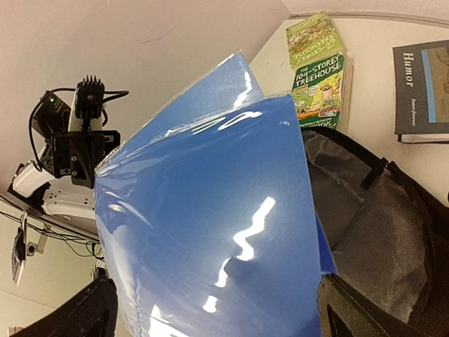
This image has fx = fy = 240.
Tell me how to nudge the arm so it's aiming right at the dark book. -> Adjust 29.1 cm to the right and 7.5 cm up.
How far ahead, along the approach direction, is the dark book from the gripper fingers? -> Something like 21.4 cm.
